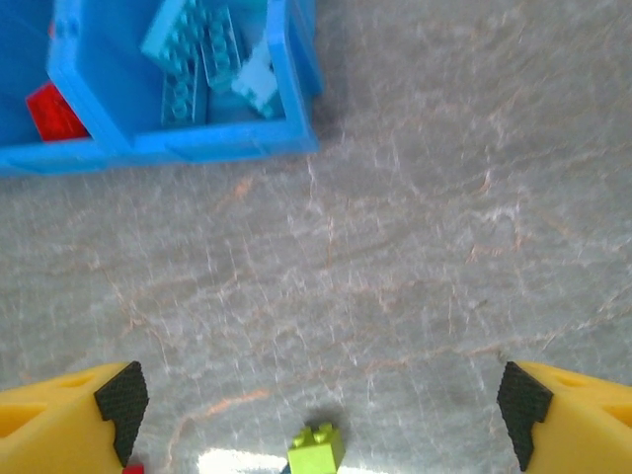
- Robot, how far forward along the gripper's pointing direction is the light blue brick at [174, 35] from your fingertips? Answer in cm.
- 27.0 centimeters
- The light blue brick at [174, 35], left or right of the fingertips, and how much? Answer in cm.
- 11.5 centimeters left
